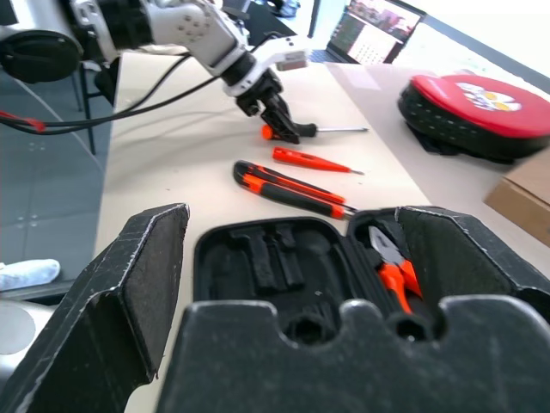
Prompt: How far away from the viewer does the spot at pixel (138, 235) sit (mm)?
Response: 70 millimeters.

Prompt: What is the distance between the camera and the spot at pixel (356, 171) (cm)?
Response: 46.1 centimeters.

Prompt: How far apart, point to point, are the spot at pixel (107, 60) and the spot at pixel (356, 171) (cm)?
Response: 31.7 centimeters.

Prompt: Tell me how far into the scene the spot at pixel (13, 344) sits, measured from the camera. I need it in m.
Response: 0.359 meters.

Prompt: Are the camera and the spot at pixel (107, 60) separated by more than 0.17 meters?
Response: Yes.

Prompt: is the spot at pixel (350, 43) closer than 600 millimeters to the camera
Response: No.

